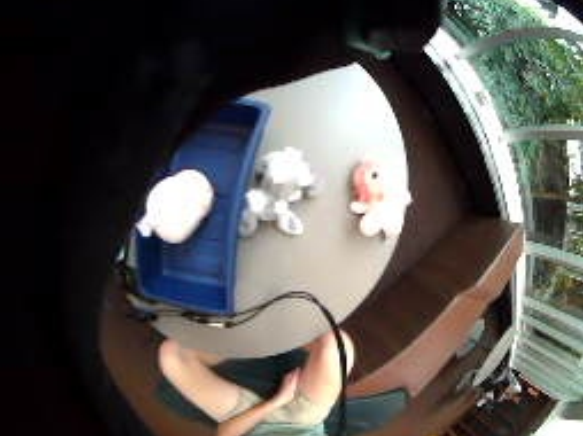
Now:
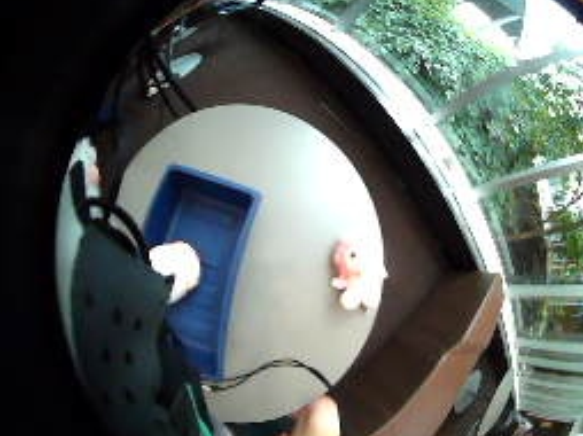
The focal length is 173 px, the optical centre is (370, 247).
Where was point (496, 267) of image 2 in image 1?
[519, 218]
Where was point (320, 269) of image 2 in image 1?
[338, 192]
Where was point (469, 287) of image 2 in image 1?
[489, 234]
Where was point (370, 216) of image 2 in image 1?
[395, 137]
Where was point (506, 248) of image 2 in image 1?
[529, 203]
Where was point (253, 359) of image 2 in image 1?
[266, 290]
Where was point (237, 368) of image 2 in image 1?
[249, 300]
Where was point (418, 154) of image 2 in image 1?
[450, 86]
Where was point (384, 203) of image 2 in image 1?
[408, 133]
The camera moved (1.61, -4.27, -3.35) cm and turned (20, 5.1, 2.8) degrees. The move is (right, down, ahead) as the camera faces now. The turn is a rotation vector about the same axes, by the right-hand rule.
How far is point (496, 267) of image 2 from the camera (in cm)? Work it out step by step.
Match in image 1: (519, 218)
Lens distortion: too large to triangulate
Depth by eye ≈ 145.2 cm
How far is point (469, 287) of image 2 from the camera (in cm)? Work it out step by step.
Match in image 1: (489, 234)
Lens distortion: too large to triangulate
Depth by eye ≈ 106.5 cm
